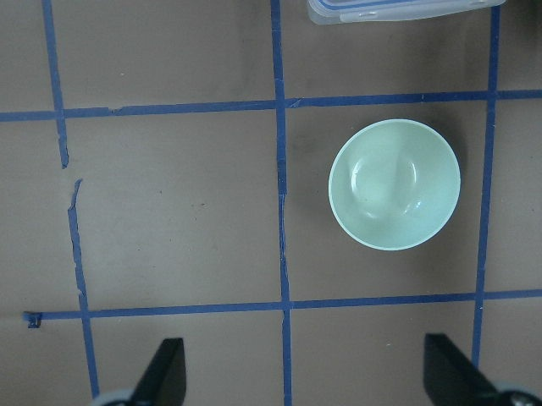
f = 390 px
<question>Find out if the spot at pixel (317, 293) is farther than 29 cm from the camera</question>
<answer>yep</answer>
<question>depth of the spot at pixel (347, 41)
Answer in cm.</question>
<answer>Maybe 42.7 cm.</answer>
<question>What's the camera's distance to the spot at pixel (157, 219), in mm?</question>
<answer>It's 460 mm away.</answer>
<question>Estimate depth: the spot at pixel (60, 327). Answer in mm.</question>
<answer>Its depth is about 484 mm.</answer>
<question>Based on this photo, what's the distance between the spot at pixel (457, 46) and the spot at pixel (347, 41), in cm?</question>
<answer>Straight line: 12.1 cm.</answer>
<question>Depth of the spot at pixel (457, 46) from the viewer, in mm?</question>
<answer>Estimated at 429 mm.</answer>
